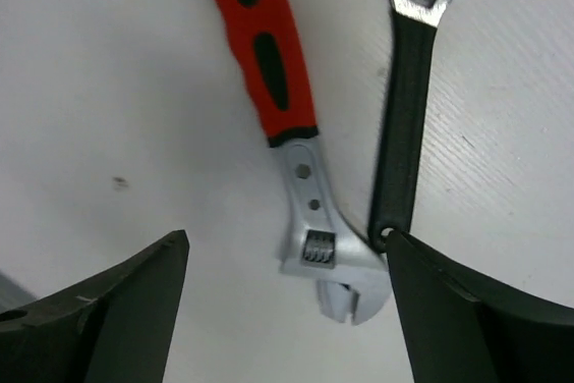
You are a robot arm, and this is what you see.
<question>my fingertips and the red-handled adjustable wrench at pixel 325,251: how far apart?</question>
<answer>9.4cm away.</answer>
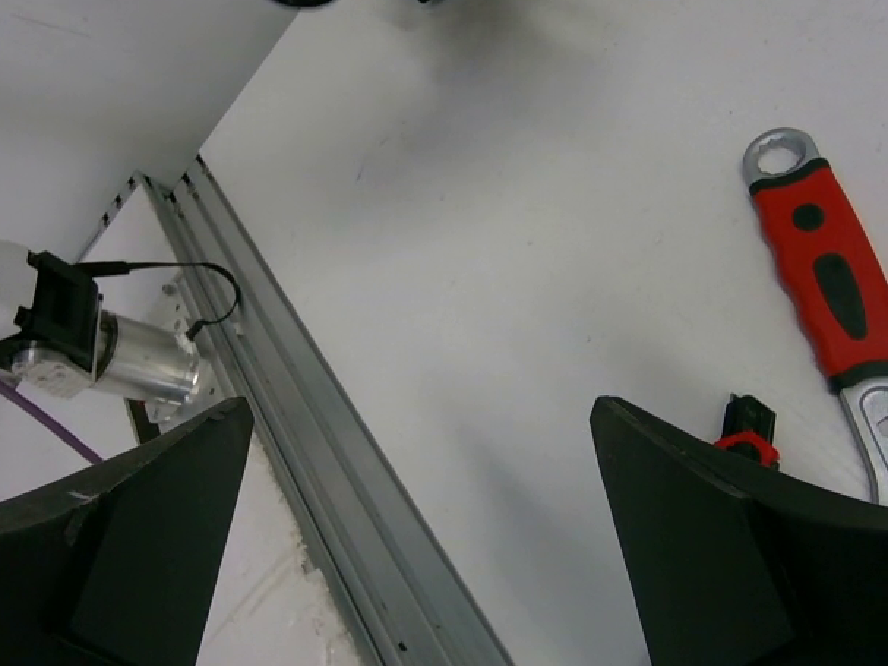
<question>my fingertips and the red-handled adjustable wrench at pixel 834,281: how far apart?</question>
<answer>20.6cm away.</answer>
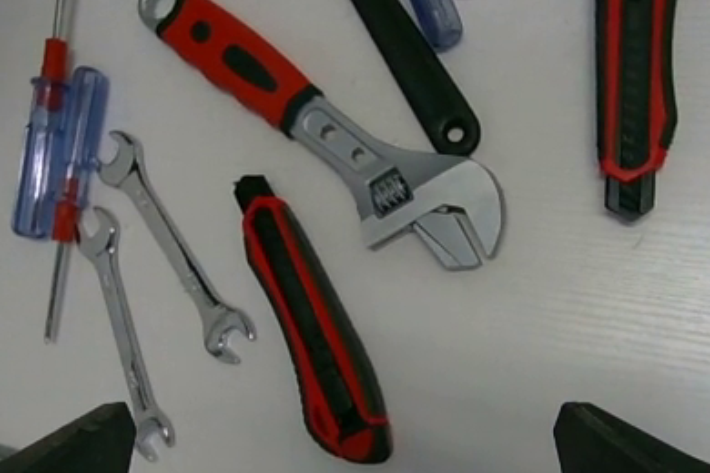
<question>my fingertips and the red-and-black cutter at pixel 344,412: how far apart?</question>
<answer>19.3cm away.</answer>
